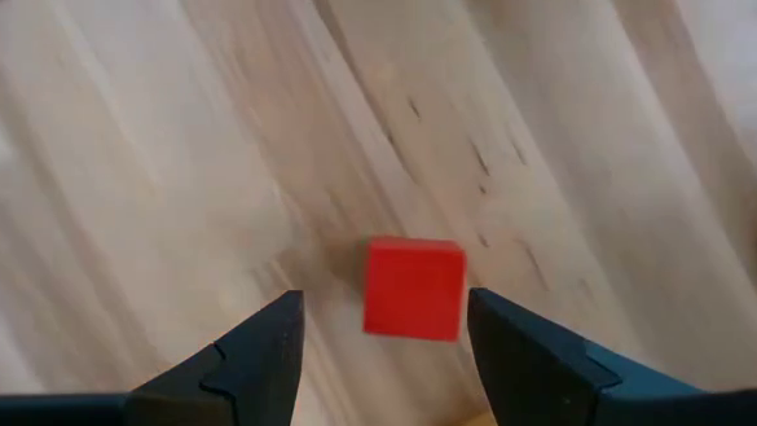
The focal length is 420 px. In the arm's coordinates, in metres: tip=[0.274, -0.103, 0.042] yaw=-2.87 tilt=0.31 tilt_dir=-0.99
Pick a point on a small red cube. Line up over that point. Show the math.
Small red cube: pixel (414, 288)
Spot straight below the gripper: (389, 288)
Gap right in the image ≈ 0.008 m
Gap up in the image ≈ 0.001 m
Image right, in the arm's axes = (cos(yaw), sin(yaw)) = (cos(-2.87), sin(-2.87)) = (-0.963, -0.268)
Image up, in the arm's axes = (-sin(yaw), cos(yaw)) = (0.268, -0.963)
Move = gap right × image right + gap up × image up = 0.008 × (-0.963, -0.268) + 0.001 × (0.268, -0.963) = (-0.007, -0.003) m
Target = tip + move = (0.274, -0.103) + (-0.007, -0.003) = (0.267, -0.106) m
Distance to move = √((-0.007)² + (-0.003)²) = 0.008 m
Lined up already (within 0.02 m)? 0.008 < 0.02, so yes
